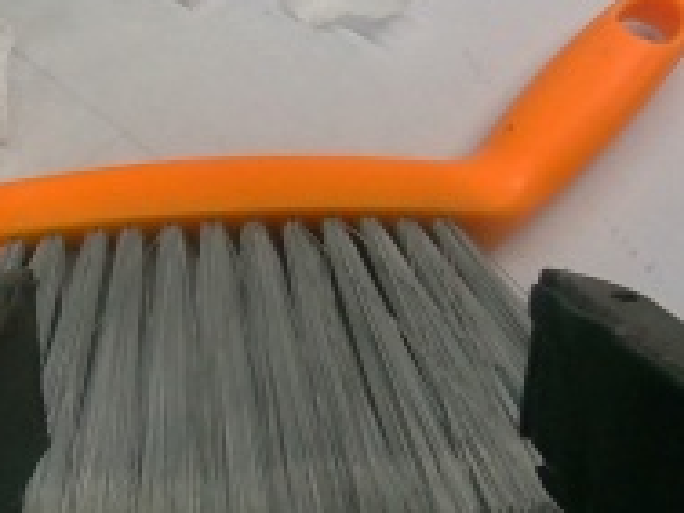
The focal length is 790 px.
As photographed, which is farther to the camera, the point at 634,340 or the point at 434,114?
the point at 434,114

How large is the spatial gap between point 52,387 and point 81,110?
8.4 cm

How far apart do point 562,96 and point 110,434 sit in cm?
13.1

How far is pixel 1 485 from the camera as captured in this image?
0.253 ft

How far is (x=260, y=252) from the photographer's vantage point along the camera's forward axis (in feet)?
0.509

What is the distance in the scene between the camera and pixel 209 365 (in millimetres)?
141

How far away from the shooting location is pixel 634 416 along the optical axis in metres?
0.083

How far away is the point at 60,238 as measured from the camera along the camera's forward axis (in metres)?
0.150

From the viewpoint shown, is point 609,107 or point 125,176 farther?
point 609,107

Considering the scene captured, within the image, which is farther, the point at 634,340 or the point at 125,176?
the point at 125,176

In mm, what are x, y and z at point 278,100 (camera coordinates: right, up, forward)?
(-17, 40, 202)

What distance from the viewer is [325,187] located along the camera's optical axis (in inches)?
6.40

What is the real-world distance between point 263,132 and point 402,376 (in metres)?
0.077

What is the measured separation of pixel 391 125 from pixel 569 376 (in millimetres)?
121

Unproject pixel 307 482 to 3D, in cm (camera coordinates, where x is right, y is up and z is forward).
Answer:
(-0.6, -3.8, 13.2)

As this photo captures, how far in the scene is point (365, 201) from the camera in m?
0.163

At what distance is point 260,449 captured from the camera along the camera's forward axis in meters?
0.134

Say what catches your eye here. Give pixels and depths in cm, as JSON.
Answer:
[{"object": "brush", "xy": [263, 187], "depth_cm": 16.0}]
